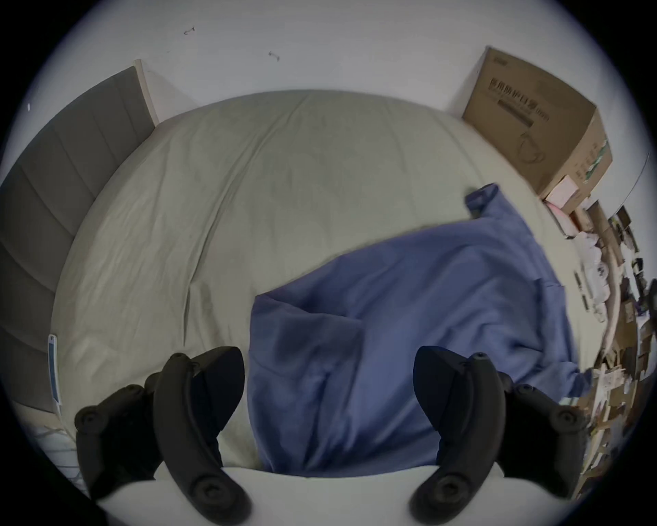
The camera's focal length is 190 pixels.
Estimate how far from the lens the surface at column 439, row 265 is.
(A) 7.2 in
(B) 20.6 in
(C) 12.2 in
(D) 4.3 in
(A)
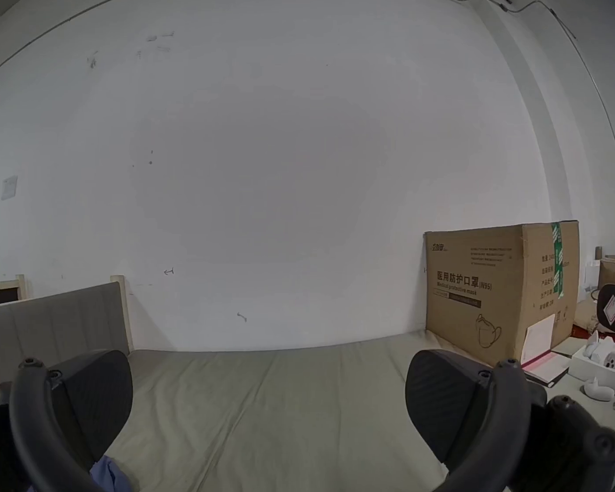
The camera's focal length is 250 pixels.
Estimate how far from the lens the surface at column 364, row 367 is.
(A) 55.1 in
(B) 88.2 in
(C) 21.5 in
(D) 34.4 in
(D)
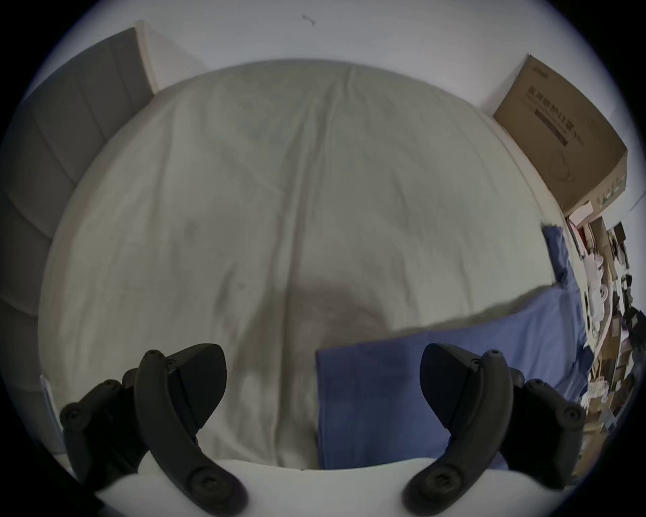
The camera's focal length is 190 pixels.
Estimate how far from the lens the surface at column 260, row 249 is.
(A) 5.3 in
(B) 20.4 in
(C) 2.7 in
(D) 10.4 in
(A)
